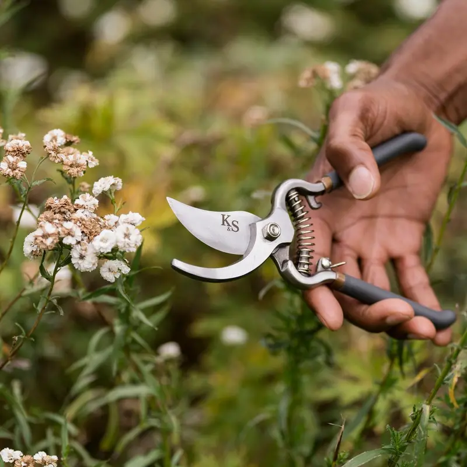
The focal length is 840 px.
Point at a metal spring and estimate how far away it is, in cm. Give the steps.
Position in the image: (301, 232)
Opposite edges: (294, 189), (308, 275)
Apparent span = √((308 - 294)² + (275 - 189)²) = 87 px
Real span ≈ 6.1 cm
Distance = focal length · real span / apparent span = 840 · 6.1 / 87 = 58.9 cm
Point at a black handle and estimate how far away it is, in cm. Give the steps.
Position in the image: (382, 294)
Opposite edges: (335, 287), (453, 321)
Apparent span = √((453 - 335)² + (321 - 287)²) = 123 px
Real span ≈ 8.6 cm
Distance = focal length · real span / apparent span = 840 · 8.6 / 123 = 58.7 cm
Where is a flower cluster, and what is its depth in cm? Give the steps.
Position in the image: (87, 232)
Opposite edges: (37, 225), (142, 238)
Apparent span = √((142 - 37)² + (238 - 225)²) = 106 px
Real span ≈ 6.0 cm
Distance = focal length · real span / apparent span = 840 · 6.0 / 106 = 47.5 cm
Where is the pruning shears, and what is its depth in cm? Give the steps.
Position in the image: (288, 230)
Opposite edges: (178, 219), (454, 312)
Apparent span = √((454 - 178)² + (312 - 219)²) = 291 px
Real span ≈ 19.9 cm
Distance = focal length · real span / apparent span = 840 · 19.9 / 291 = 57.4 cm
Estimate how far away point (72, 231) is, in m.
0.473
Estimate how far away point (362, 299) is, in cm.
58.8
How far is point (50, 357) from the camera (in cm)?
77.4
